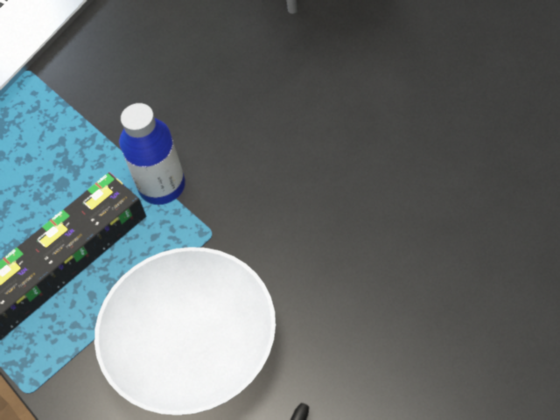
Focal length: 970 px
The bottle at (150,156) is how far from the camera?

About 92.2 cm

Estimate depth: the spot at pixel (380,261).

About 93.6 cm

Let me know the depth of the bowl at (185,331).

About 91.2 cm

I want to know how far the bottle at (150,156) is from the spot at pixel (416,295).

About 28.3 cm

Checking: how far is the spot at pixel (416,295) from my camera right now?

About 91.4 cm

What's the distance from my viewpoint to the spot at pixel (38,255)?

About 93.2 cm

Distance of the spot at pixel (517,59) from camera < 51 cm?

No

